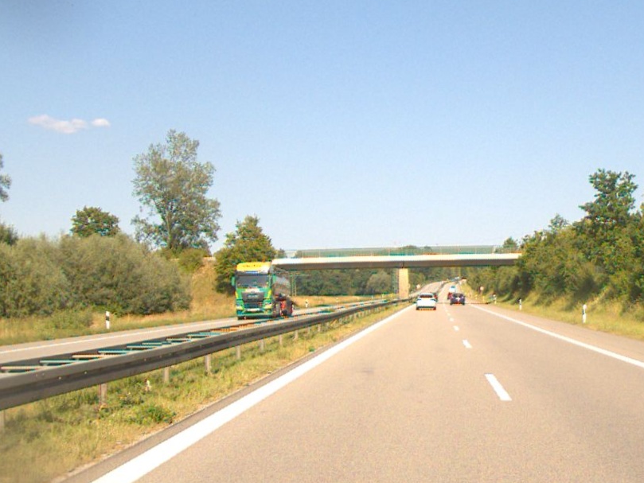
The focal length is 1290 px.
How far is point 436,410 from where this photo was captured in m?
16.8

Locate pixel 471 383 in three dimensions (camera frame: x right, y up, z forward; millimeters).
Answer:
(2515, -2295, 21546)

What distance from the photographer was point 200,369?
2410 cm

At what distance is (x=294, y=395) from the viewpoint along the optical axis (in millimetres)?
18862

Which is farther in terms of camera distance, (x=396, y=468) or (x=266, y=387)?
(x=266, y=387)

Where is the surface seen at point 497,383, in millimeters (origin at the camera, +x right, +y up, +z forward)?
(2952, -2290, 21402)

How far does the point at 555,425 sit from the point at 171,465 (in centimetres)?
510

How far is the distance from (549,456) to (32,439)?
197 inches

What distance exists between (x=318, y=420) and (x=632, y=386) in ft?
25.1

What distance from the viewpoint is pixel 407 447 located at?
12.7 metres

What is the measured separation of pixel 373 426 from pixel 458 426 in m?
0.99

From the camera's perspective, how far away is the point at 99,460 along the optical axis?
1184 cm

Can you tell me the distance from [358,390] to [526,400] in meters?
2.92

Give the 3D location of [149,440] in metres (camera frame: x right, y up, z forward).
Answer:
(-1.74, -1.93, 13.29)

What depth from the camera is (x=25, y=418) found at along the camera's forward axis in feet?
49.3

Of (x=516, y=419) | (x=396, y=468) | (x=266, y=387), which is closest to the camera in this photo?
(x=396, y=468)

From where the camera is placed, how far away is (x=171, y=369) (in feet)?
68.8

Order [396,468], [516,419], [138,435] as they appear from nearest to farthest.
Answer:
[396,468] → [138,435] → [516,419]

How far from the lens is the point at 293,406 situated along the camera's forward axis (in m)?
17.3

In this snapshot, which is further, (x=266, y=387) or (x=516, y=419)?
(x=266, y=387)

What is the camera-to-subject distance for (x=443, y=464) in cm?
1141

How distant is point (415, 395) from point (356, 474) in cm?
836

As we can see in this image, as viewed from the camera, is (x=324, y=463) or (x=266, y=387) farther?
(x=266, y=387)
